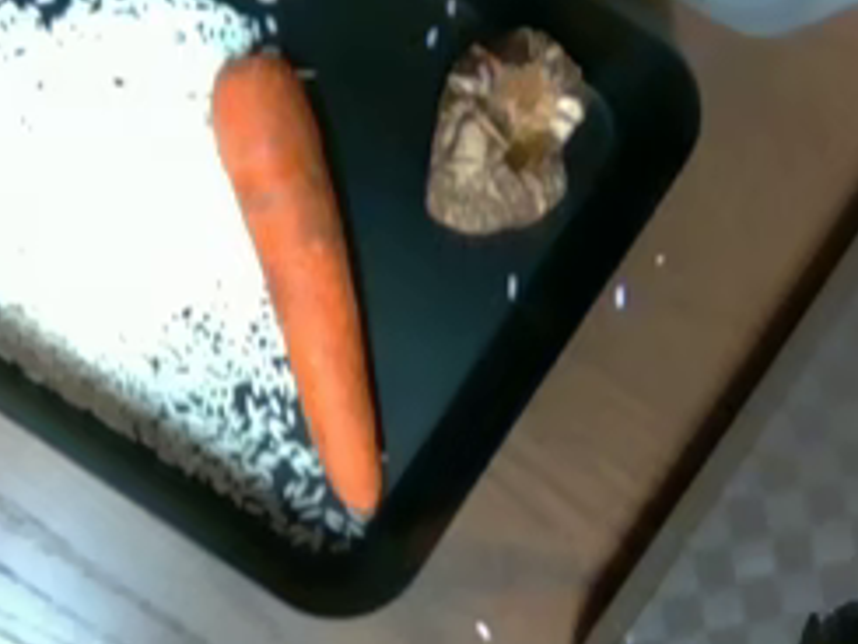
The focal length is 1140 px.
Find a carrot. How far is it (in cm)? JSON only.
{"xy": [257, 110], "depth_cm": 32.5}
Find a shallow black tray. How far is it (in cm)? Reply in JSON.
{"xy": [467, 344], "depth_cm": 34.6}
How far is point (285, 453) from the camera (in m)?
0.342
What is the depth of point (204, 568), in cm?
34.6
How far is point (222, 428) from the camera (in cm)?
34.3
